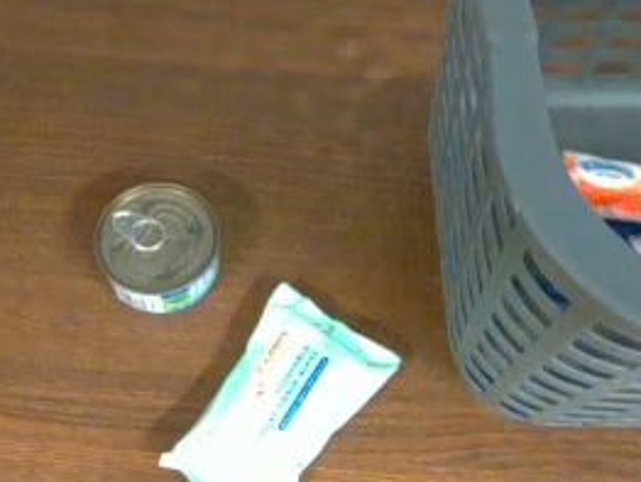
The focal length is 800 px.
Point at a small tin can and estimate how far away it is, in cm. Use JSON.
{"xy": [157, 233], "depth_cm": 48.5}
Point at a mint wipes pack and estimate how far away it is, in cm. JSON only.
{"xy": [309, 373], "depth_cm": 44.9}
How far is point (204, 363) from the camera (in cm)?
48.1
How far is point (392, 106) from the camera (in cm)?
57.2
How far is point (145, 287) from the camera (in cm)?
47.0
